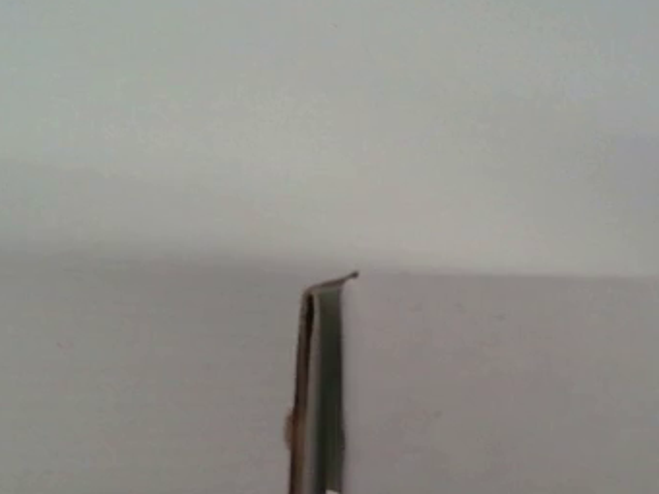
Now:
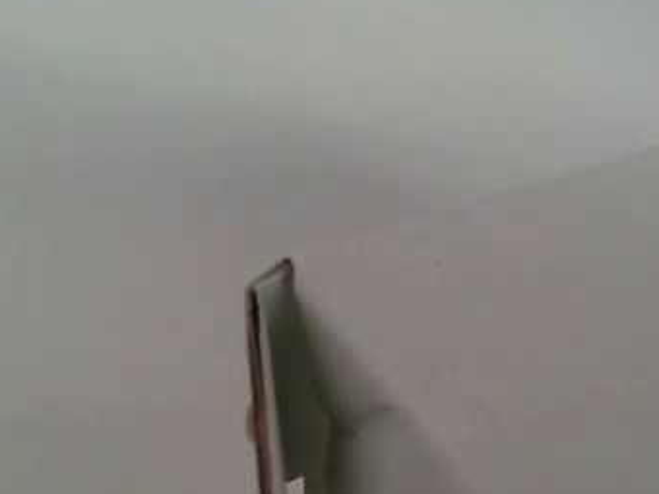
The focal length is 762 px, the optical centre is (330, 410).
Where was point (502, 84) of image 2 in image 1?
[515, 82]
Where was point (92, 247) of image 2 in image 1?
[144, 253]
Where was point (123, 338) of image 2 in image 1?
[182, 337]
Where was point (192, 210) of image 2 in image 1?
[236, 213]
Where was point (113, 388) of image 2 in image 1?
[177, 385]
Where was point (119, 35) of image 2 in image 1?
[150, 59]
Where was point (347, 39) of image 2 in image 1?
[364, 50]
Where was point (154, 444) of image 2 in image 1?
[222, 436]
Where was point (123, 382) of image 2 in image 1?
[186, 379]
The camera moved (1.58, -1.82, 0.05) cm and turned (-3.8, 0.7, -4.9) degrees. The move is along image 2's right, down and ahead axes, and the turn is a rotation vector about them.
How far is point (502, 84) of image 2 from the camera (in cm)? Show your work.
Same point in image 1: (515, 82)
Lens distortion: small
With the camera's turn undone = (515, 82) rotated by (3.8, -0.7, 4.9) degrees = (541, 39)
Parallax in y = 39 − 84 = -45 px
Pixels from centre = 39 − 410 = -371 px
Depth = (focal length × move down − pixels from centre × move ahead) ÷ parallax = (762 × (-1.82) − (-371) × 0.05) ÷ (-45) = (-1386.84 − (-18.55)) ÷ (-45) = -1368.29 ÷ (-45) = 30.4 cm
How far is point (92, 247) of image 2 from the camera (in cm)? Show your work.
Same point in image 1: (144, 253)
Lens distortion: small
With the camera's turn undone = (144, 253) rotated by (3.8, -0.7, 4.9) degrees = (147, 183)
Parallax in y = 183 − 247 = -64 px
Pixels from centre = 183 − 410 = -227 px
Depth = (focal length × move down − pixels from centre × move ahead) ÷ parallax = (762 × (-1.82) − (-227) × 0.05) ÷ (-64) = (-1386.84 − (-11.35)) ÷ (-64) = -1375.49 ÷ (-64) = 21.5 cm
